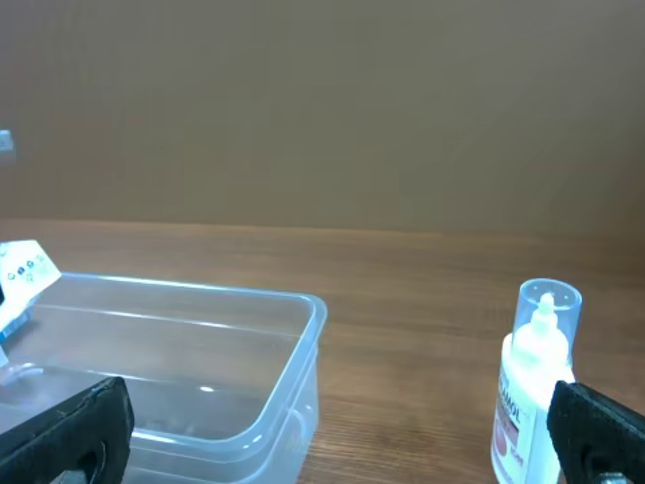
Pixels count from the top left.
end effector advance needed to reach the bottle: 11.0 cm.
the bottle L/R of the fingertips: Right.
